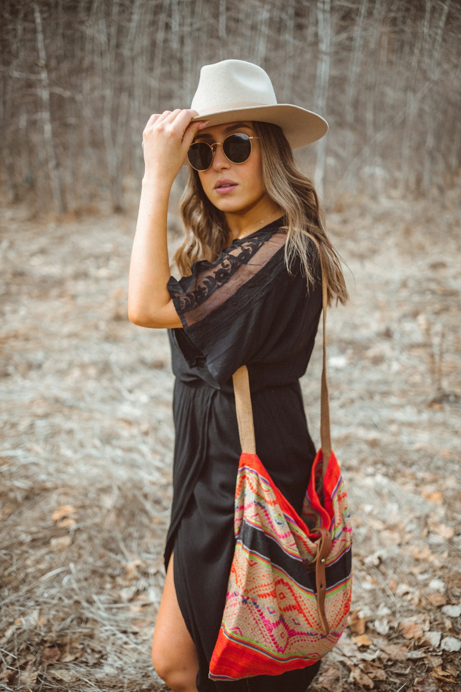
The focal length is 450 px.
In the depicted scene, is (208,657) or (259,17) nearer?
(208,657)

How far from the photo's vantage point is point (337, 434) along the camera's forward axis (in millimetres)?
3479

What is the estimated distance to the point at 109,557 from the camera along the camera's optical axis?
253cm

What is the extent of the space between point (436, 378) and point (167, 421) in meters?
2.44

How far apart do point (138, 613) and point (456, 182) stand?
8764 millimetres

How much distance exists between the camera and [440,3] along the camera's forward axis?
6.20 metres

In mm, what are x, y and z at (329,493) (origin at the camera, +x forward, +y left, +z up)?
(1425, -317, -472)

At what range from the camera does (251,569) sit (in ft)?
3.99

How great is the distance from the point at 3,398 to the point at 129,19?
8189 mm

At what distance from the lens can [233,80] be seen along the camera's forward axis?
1349mm

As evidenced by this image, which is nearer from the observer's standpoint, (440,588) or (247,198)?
(247,198)

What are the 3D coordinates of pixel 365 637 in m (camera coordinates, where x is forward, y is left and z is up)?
(2.08, -0.63, -1.36)

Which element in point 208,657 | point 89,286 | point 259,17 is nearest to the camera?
point 208,657

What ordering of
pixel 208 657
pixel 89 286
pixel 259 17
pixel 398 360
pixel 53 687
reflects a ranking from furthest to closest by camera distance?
pixel 259 17
pixel 89 286
pixel 398 360
pixel 53 687
pixel 208 657

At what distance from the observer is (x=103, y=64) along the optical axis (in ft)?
30.0

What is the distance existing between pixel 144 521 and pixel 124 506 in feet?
0.58

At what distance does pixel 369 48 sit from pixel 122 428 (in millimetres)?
8370

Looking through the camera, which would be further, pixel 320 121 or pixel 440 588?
pixel 440 588

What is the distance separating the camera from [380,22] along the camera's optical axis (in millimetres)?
7426

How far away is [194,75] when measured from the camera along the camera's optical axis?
8.88m

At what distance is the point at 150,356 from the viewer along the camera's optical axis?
15.6ft

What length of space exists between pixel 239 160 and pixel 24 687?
220 centimetres

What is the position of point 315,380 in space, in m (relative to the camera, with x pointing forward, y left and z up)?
(4.26, -0.81, -0.33)
